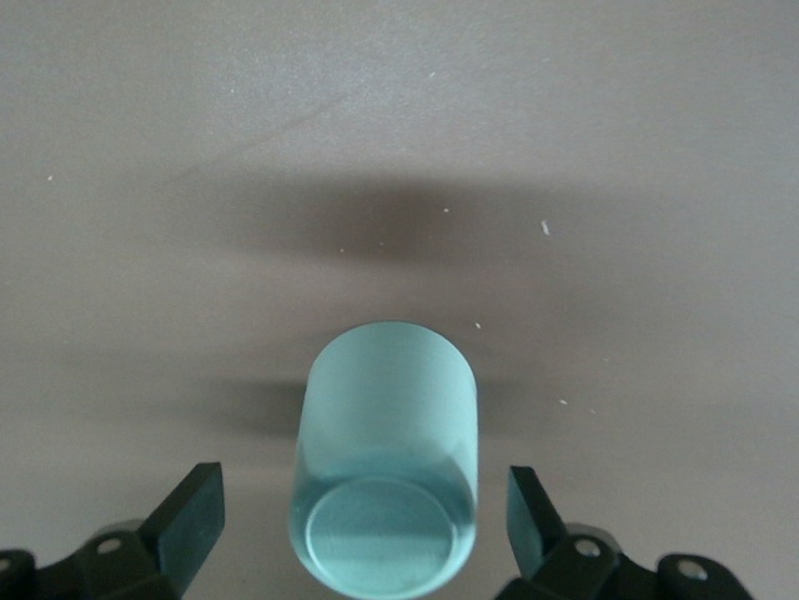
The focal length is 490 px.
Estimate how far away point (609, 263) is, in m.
0.20
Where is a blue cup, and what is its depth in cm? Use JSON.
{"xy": [383, 503], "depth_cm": 13.0}
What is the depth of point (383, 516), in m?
0.13
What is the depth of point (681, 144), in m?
0.18
